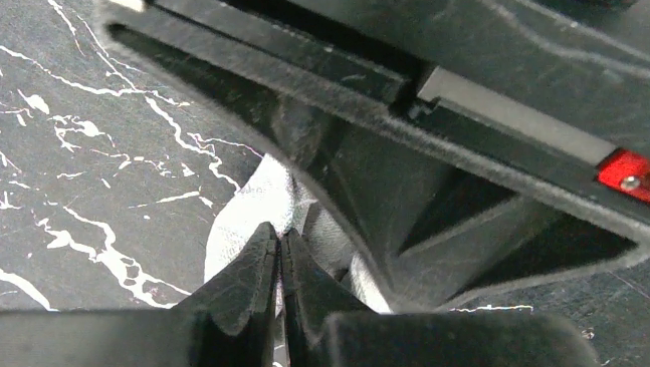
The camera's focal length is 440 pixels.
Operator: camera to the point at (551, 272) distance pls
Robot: 4in
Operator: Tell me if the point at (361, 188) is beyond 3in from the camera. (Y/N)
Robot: Y
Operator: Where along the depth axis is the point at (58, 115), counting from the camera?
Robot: 6in
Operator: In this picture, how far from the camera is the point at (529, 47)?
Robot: 2in
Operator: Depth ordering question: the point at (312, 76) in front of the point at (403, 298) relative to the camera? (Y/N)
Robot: Y
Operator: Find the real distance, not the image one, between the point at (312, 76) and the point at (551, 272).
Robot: 3in
